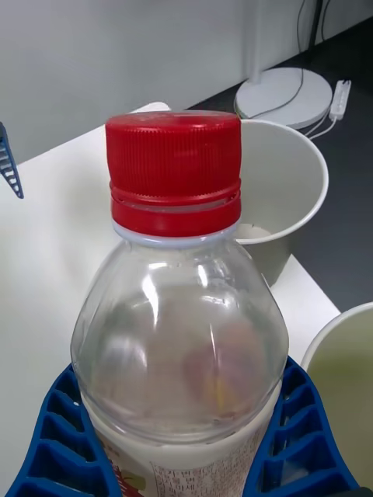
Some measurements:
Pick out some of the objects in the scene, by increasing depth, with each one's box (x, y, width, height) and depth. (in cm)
- white bucket: [235, 120, 94, 165]; 47.9 cm
- white power strip: [329, 80, 22, 41]; 183.6 cm
- white round lamp base: [235, 68, 98, 61]; 195.9 cm

